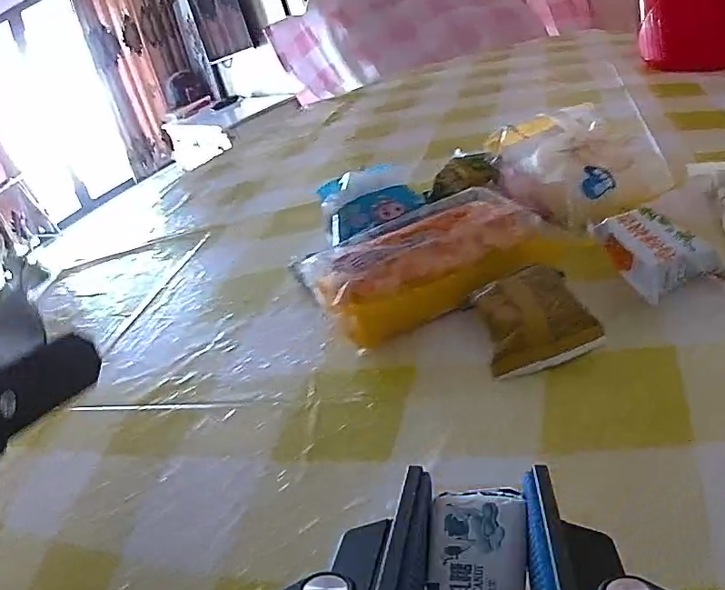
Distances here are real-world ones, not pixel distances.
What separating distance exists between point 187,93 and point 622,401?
5156 mm

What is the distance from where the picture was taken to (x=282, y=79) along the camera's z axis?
10.799ft

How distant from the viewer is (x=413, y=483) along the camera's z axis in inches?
4.21

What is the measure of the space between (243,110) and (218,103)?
3.091 ft

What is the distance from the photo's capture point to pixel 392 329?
0.27m

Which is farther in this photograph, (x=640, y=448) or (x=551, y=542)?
(x=640, y=448)

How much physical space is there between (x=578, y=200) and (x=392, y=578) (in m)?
0.24

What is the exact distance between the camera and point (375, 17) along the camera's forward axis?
1.21m

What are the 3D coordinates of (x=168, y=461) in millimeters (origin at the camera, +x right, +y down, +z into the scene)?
(-97, 77, 252)

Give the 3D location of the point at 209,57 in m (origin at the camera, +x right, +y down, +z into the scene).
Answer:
(-1.307, -1.910, 4.152)

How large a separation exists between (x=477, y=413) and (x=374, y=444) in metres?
0.04

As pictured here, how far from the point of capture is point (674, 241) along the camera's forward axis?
0.22m

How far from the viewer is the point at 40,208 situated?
446.0cm

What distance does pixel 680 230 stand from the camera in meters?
0.23

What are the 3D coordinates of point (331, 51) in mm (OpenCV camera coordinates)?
(-93, -568, 1226)

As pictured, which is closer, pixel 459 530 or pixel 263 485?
pixel 459 530

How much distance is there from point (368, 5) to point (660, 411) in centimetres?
126.5

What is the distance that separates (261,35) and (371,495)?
3.53 meters

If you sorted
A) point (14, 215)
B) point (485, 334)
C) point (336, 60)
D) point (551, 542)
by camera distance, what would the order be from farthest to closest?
point (14, 215) → point (336, 60) → point (485, 334) → point (551, 542)

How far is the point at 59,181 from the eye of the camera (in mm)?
4567

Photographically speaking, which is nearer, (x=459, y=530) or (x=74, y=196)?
(x=459, y=530)

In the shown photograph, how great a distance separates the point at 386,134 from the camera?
605 millimetres

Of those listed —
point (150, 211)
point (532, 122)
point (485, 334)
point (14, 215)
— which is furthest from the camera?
point (14, 215)
